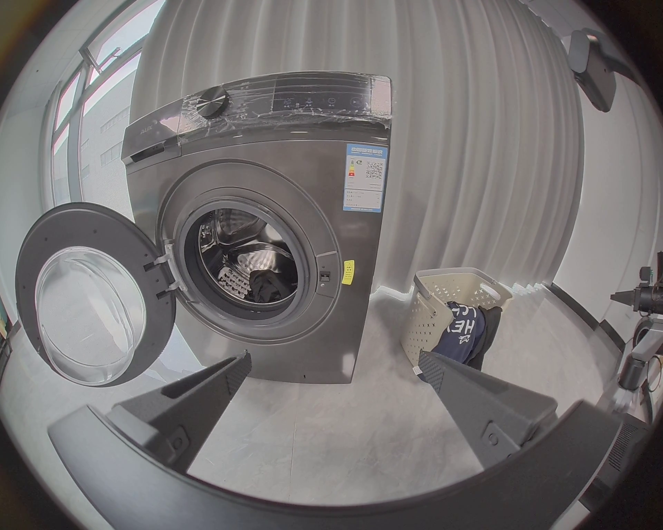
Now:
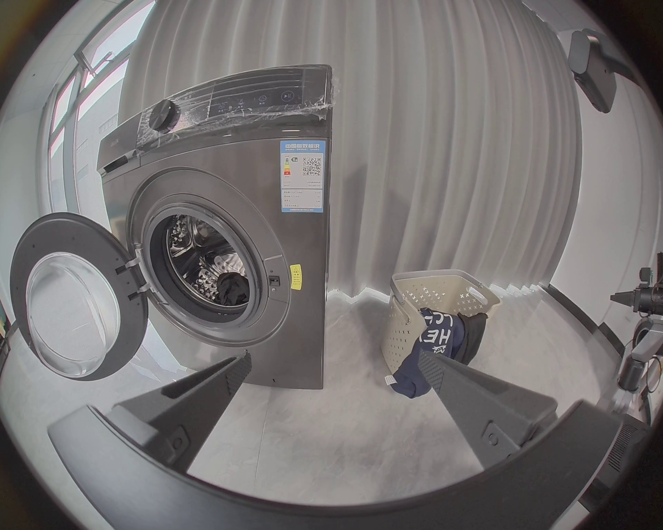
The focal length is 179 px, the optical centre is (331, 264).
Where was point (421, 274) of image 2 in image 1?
[440, 272]
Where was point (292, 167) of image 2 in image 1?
[357, 169]
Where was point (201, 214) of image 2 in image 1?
[254, 209]
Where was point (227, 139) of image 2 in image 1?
[293, 136]
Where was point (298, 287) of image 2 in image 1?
[349, 282]
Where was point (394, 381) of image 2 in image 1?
[420, 371]
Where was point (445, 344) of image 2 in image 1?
[470, 334]
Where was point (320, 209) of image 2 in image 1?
[378, 209]
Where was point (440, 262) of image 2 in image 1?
[452, 261]
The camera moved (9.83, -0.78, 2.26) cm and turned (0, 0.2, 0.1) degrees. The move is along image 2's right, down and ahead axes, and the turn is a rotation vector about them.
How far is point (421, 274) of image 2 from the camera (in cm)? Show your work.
Match in image 1: (440, 272)
Lens distortion: too large to triangulate
Estimated depth ≈ 64.5 cm
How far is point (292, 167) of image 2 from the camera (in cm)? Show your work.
Match in image 1: (357, 169)
Lens distortion: too large to triangulate
Estimated depth ≈ 24.6 cm
